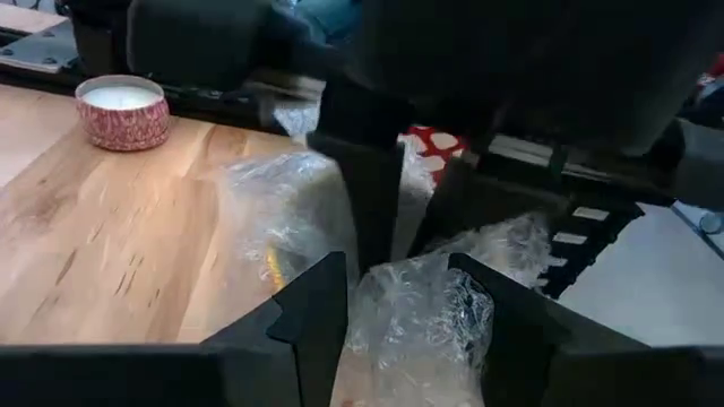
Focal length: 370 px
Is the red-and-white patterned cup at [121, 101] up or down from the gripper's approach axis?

up

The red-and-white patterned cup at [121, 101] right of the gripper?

no

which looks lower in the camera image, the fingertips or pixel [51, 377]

pixel [51, 377]

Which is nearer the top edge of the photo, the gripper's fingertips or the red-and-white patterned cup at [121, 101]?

the red-and-white patterned cup at [121, 101]

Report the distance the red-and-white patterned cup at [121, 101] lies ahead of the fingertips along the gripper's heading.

~0.189 m

